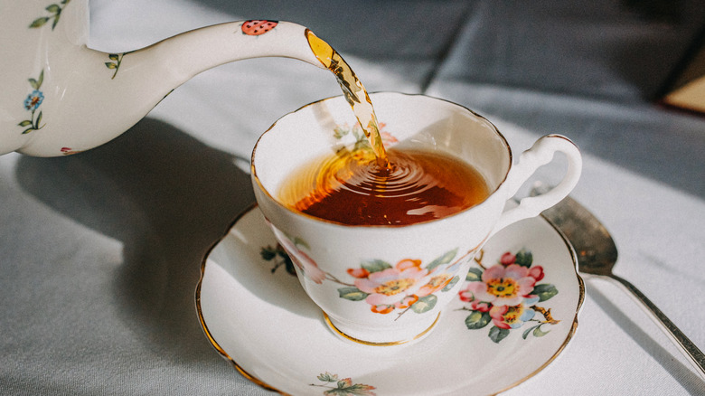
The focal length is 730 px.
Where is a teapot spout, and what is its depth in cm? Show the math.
Pixel: (152, 80)
Edges: (19, 148), (296, 23)
Span in the image = √((296 - 19)² + (148 - 23)²) = 304 px
Actual span ≈ 10.4 cm
Depth = focal length × actual span / span in the image = 730 × 10.4 / 304 = 25.0 cm
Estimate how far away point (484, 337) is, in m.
0.257
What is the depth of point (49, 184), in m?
0.346
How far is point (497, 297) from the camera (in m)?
0.276
